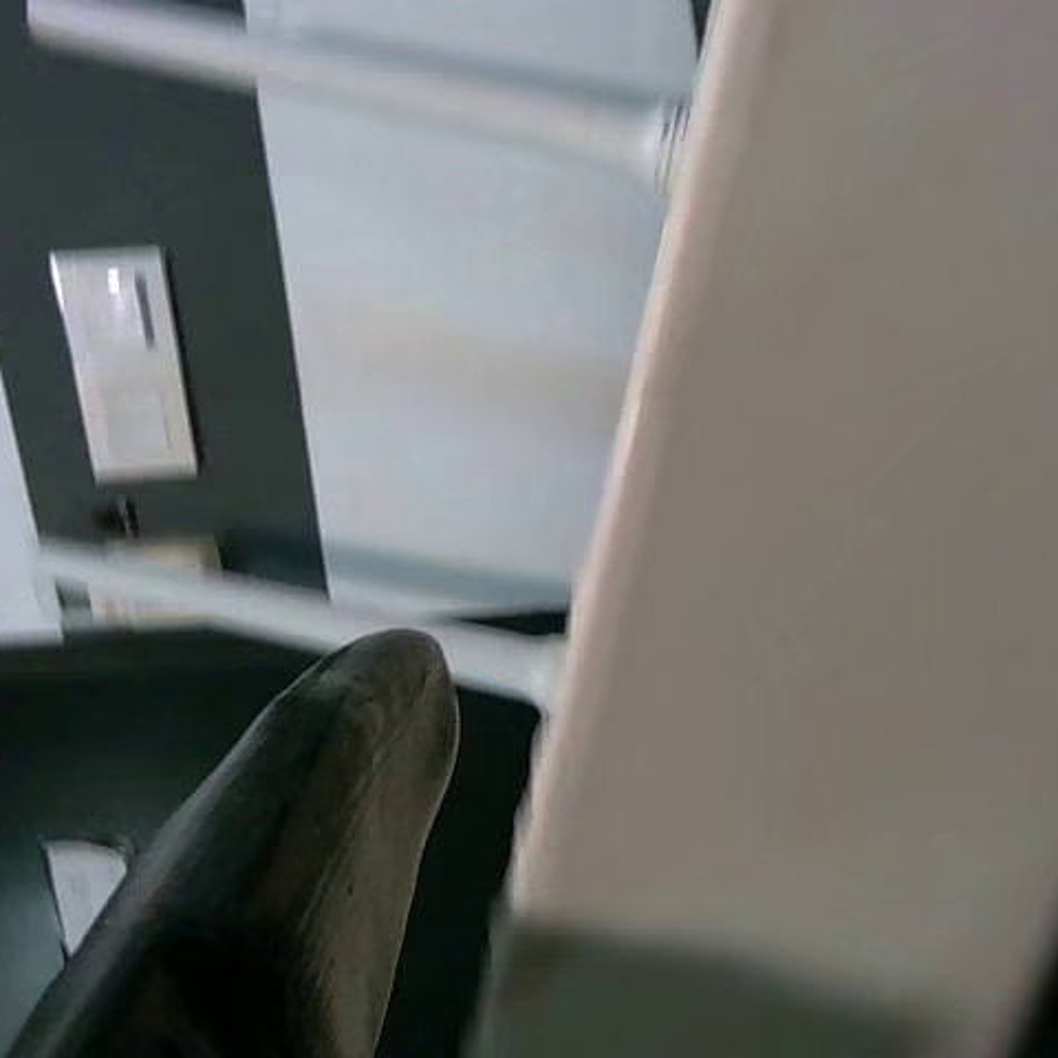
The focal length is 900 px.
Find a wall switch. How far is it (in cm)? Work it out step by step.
Position in the image: (111, 292)
Opposite edges: (104, 250), (146, 478)
Size in the image = sqrt((146 - 104)^2 + (478 - 250)^2) = 232 px
Physical size ≈ 16.6 cm
Distance from the camera = focal length * physical size / size in the image = 900 * 16.6 / 232 = 64.4 cm
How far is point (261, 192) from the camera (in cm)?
61.3
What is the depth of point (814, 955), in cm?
6.9
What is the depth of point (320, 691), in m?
0.08
